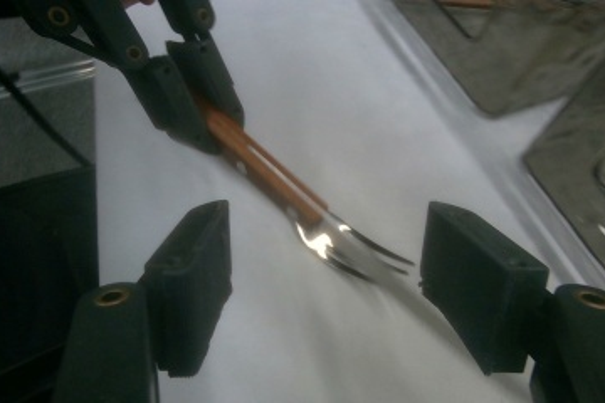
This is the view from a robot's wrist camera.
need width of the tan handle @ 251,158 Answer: Approx. 0.5in
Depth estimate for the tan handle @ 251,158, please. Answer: Approx. 5.8in
